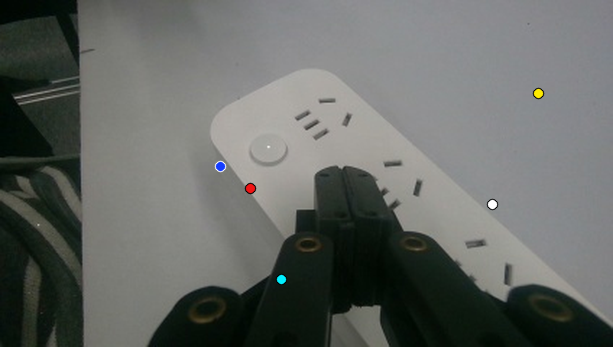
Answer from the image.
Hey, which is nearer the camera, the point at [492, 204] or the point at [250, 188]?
The point at [250, 188]
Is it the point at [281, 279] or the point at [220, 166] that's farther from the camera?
The point at [220, 166]
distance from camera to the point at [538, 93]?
19.9 cm
